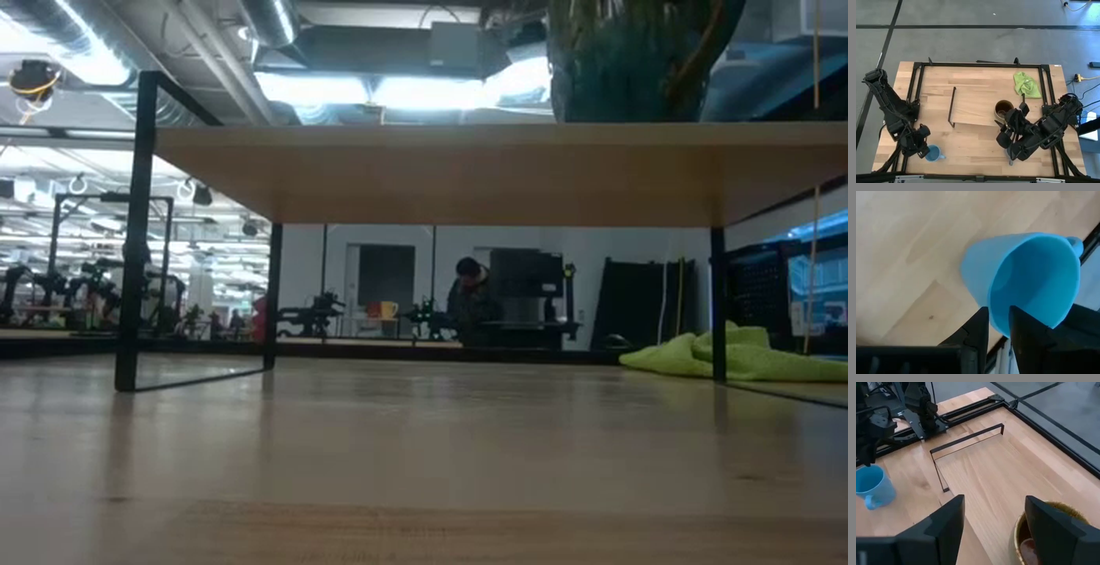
**Range to the brown mug at (1025, 540)?**
Estimated at 28 cm.

**Range to the spot at (1087, 407)?**
Estimated at 225 cm.

**Range to the spot at (1068, 406)?**
Estimated at 226 cm.

